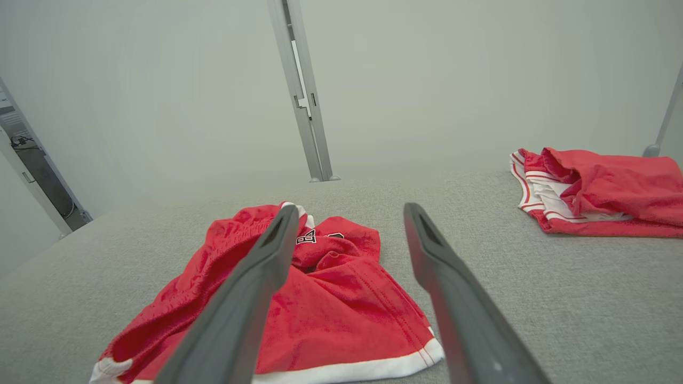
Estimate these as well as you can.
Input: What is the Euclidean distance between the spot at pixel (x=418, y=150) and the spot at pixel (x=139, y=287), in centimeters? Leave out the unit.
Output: 71.2
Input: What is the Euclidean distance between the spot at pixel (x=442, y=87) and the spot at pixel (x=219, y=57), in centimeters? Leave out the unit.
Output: 62.1
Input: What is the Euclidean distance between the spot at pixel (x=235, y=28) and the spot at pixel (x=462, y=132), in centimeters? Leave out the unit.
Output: 68.4
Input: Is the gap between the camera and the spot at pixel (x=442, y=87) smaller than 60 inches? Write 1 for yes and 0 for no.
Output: 1
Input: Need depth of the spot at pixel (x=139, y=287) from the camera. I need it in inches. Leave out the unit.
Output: 12.6
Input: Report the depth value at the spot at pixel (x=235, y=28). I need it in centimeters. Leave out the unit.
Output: 69.4
